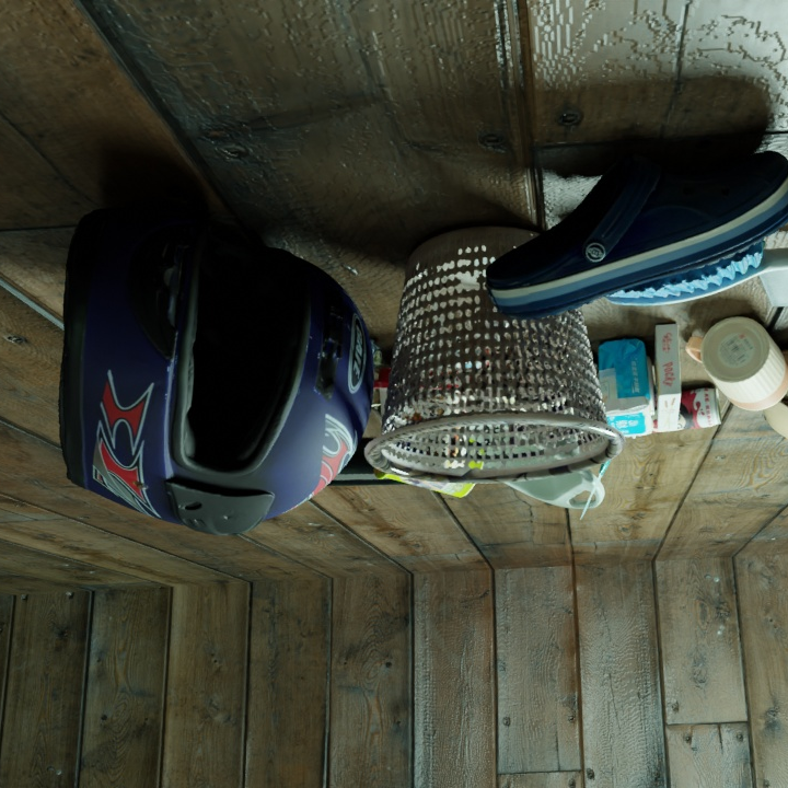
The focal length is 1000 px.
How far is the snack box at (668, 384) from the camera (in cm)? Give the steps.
Edge pixels: (668, 323), (668, 431)
True span ≈ 12.8 cm
Span in the image = 431 − 323 = 108 px
Distance from the camera = focal length × true span / span in the image = 1000 × 12.8 / 108 = 118.5 cm
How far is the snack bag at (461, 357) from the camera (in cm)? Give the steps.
Edge pixels: (410, 359), (498, 355)
True span ≈ 10.1 cm
Span in the image = √((498 − 410)² + (359 − 355)²) = 88 px
Distance from the camera = focal length × true span / span in the image = 1000 × 10.1 / 88 = 114.8 cm
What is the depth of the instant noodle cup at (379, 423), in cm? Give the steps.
Edge pixels: (381, 366), (465, 486)
True span ≈ 17.3 cm
Span in the image = √((465 − 381)² + (486 − 366)²) = 146 px
Distance from the camera = focal length × true span / span in the image = 1000 × 17.3 / 146 = 118.5 cm
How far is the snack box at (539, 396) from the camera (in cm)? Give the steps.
Edge pixels: (477, 395), (603, 404)
True span ≈ 15.5 cm
Span in the image = √((603 − 477)² + (404 − 395)²) = 126 px
Distance from the camera = focal length × true span / span in the image = 1000 × 15.5 / 126 = 123.0 cm
